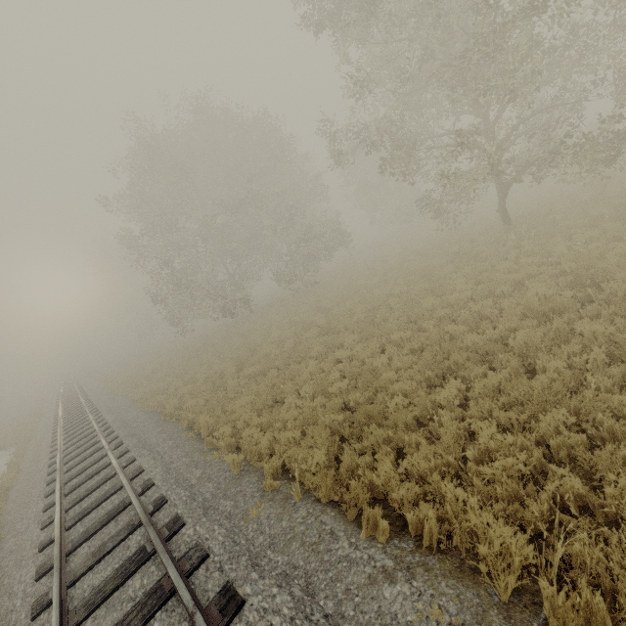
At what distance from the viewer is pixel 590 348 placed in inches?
237

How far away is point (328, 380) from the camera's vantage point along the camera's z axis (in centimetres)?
886

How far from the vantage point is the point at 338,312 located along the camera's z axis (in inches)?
642

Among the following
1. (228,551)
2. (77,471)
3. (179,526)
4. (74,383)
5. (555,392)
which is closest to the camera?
(228,551)

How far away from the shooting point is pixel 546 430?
4.78 metres

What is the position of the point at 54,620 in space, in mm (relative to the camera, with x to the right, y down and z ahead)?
(-3978, 4730, 4812)

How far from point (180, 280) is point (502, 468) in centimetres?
2212

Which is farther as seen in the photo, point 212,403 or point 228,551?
point 212,403

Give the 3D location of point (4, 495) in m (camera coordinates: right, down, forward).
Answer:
(-12.41, 7.34, 12.59)

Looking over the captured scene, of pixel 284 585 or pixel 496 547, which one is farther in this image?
pixel 284 585

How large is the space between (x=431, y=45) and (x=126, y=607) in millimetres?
17858

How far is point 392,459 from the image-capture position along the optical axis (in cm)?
567

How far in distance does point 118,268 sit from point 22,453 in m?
32.7

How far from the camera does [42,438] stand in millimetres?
19594

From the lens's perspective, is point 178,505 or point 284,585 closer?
point 284,585

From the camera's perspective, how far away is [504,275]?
33.7ft

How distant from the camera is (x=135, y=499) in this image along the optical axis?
7051mm

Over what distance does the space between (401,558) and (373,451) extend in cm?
258

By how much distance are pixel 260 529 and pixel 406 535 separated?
7.72 feet

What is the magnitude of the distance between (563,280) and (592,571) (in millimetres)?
8021

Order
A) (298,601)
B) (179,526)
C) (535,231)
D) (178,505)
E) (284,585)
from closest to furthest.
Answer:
1. (298,601)
2. (284,585)
3. (179,526)
4. (178,505)
5. (535,231)
